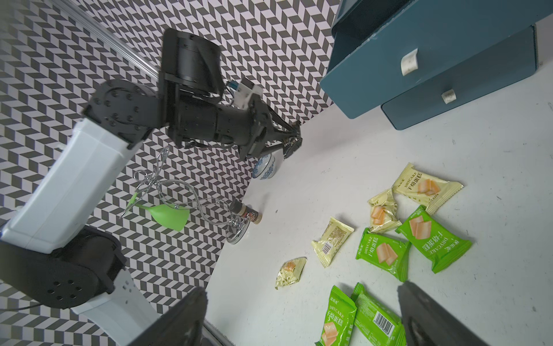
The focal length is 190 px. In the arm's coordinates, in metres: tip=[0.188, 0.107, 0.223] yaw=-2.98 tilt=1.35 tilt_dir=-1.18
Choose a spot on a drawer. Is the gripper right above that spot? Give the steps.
Drawer: at (373, 84)
Where the gripper would land: (437, 345)
Error right in the picture ≈ 0.080 m (measured parallel to the ground, though from here the point appears left of the landing spot)
Error up in the picture ≈ 0.196 m
Picture right, in the arm's axes = (cos(yaw), sin(yaw)) = (cos(-2.98), sin(-2.98)) = (-0.987, -0.161)
Picture up, in the arm's axes = (-sin(yaw), cos(yaw)) = (0.161, -0.987)
Move = error right · picture right + error up · picture up = 0.080 · (-0.987, -0.161) + 0.196 · (0.161, -0.987) = (-0.047, -0.206) m
Goal = tip + move = (0.188, 0.107) + (-0.047, -0.206) = (0.141, -0.099) m
Length of the move = √((-0.047)² + (-0.206)²) = 0.211 m
Lined up (within 0.02 m)? 0.211 ≥ 0.02, so no
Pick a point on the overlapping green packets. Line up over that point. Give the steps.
Overlapping green packets: at (338, 320)
Where the gripper would land: (437, 345)
Error right in the picture ≈ -0.104 m
Error up in the picture ≈ 0.032 m
Picture right, in the arm's axes = (cos(yaw), sin(yaw)) = (cos(-2.98), sin(-2.98)) = (-0.987, -0.161)
Picture up, in the arm's axes = (-sin(yaw), cos(yaw)) = (0.161, -0.987)
Move = error right · picture right + error up · picture up = -0.104 · (-0.987, -0.161) + 0.032 · (0.161, -0.987) = (0.108, -0.015) m
Goal = tip + move = (0.188, 0.107) + (0.108, -0.015) = (0.296, 0.092) m
Length of the move = √(0.108² + (-0.015)²) = 0.109 m
Lined up to begin with (within 0.02 m)? 0.109 ≥ 0.02, so no
